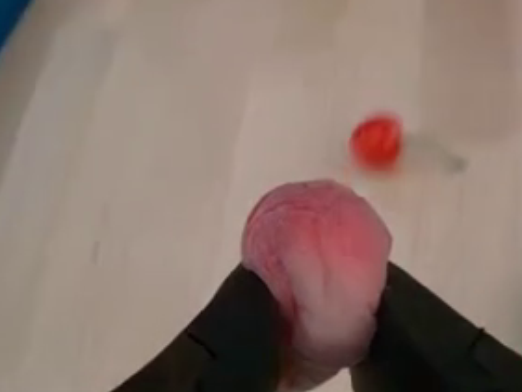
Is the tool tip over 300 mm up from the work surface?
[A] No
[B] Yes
[A]
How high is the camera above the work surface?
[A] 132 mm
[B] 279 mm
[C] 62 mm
[B]
